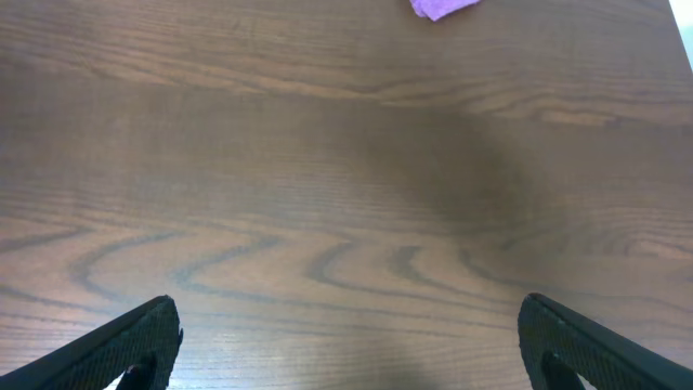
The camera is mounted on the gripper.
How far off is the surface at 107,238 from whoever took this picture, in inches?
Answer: 14.1
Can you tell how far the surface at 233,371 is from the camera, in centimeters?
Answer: 33.7
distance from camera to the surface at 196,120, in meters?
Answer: 0.406
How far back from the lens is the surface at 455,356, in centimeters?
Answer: 36.7
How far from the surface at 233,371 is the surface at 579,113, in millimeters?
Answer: 536
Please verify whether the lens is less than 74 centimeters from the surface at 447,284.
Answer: yes
